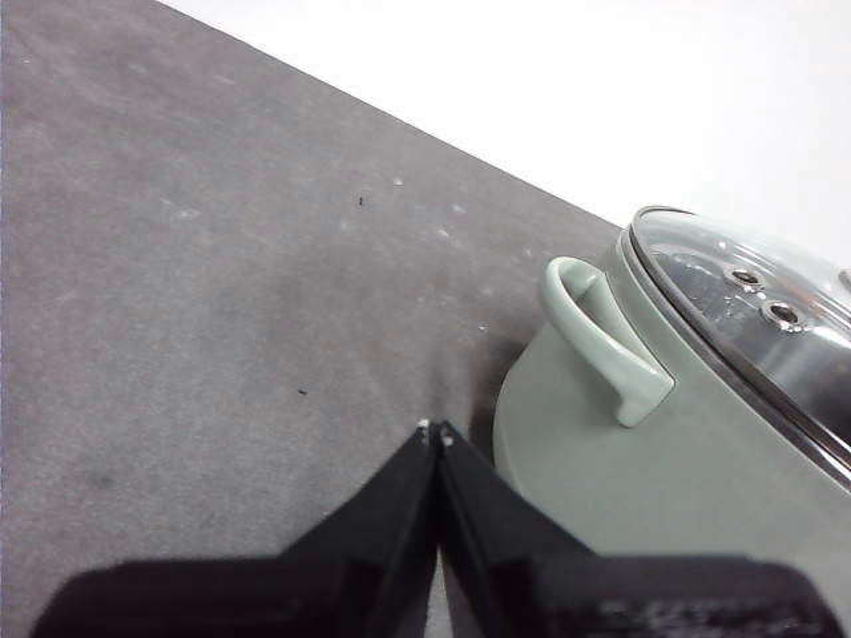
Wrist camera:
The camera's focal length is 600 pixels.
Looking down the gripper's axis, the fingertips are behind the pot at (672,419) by 6.7 cm.
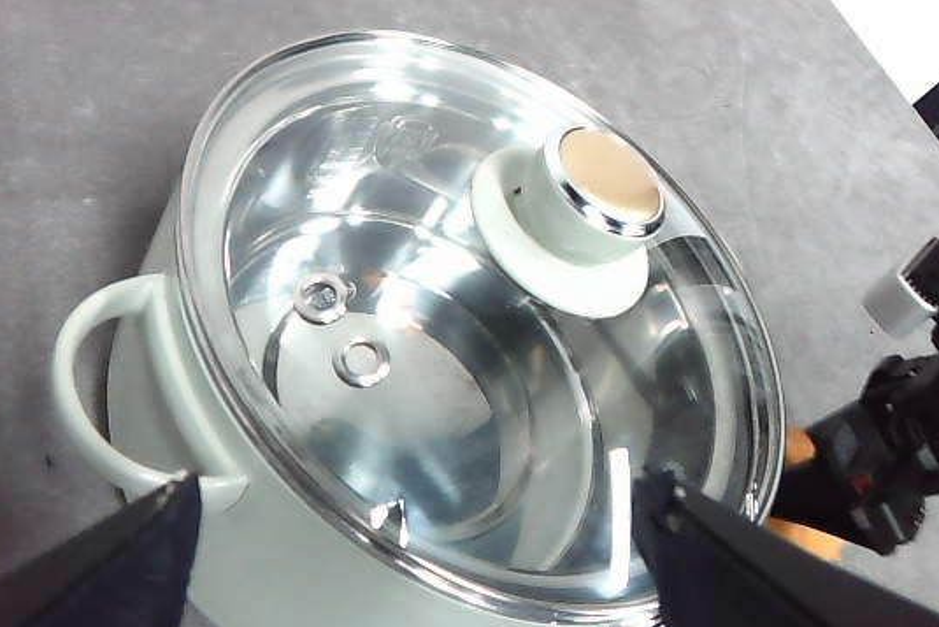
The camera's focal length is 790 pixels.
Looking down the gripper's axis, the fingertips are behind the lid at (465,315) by 27.2 cm.
